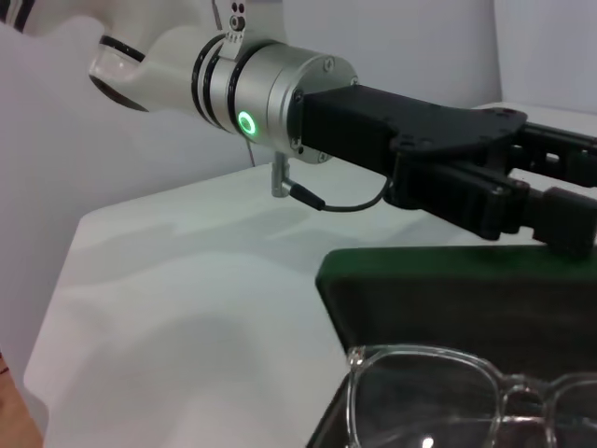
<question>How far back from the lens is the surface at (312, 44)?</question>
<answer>704 mm</answer>
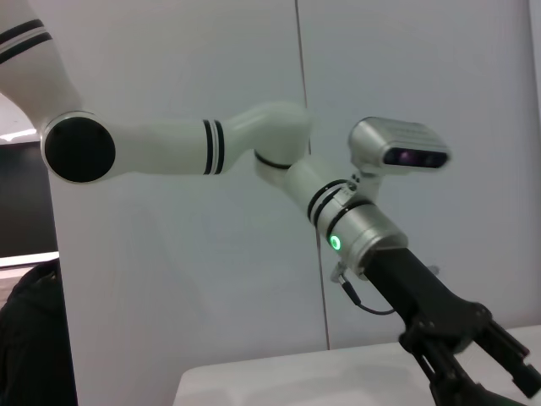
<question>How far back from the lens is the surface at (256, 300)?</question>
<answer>760 mm</answer>
